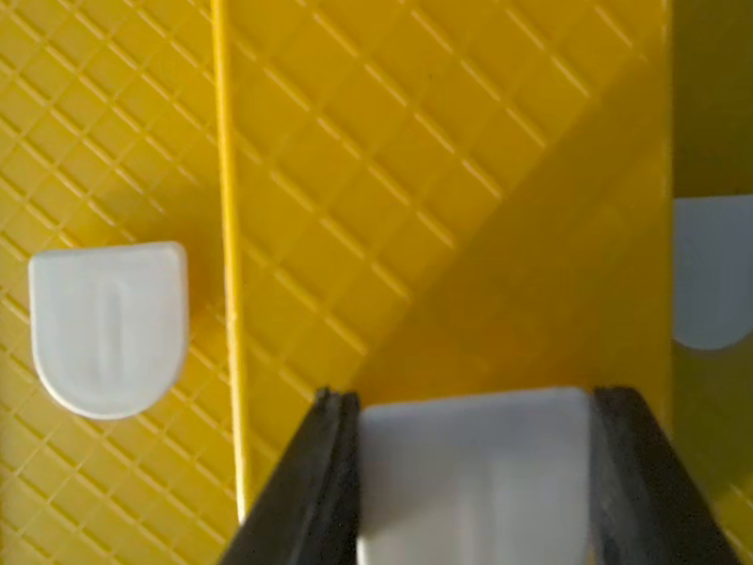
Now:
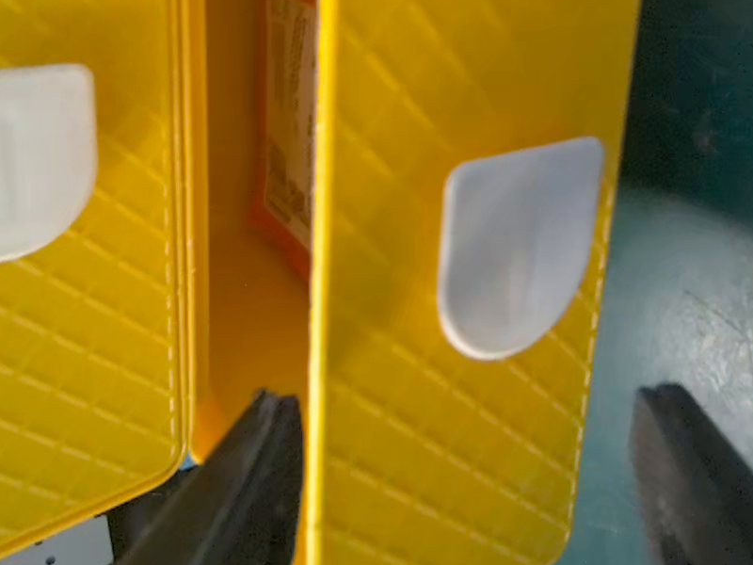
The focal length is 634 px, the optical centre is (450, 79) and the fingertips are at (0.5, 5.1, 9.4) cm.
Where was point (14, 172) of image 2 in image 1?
[120, 338]
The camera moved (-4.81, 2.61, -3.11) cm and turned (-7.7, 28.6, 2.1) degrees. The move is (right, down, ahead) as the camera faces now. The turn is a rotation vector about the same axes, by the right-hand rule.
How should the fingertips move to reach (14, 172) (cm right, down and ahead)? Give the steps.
Match in image 1: (120, 338)
Lens distortion: small
With the camera's turn undone = (120, 338) rotated by (7.7, -28.6, -2.1) degrees = (-424, 378)
Disparity in x = -424 − 14 = -438 px
Pixels from centre = -424 − 450 = -874 px
Depth = (focal length × move right − pixels from centre × move ahead) ÷ disparity = (634 × (-4.81) − (-874) × (-3.11)) ÷ (-438) = (-3049.54 − 2718.14) ÷ (-438) = -5767.68 ÷ (-438) = 13.2 cm
Right of the camera = (x − centre x) × depth ÷ focal length = (14 − 450) × 13.2 ÷ 634 = -9.1 cm
Down from the camera = (y − centre y) × depth ÷ focal length = (172 − 79) × 13.2 ÷ 634 = 1.9 cm
Offset = (right, down, depth) − fingertips = (-9.1, 1.9, 13.2) − (0.5, 5.1, 9.4) = (-9.6, -3.2, 3.8) cm
Between the fingers? no
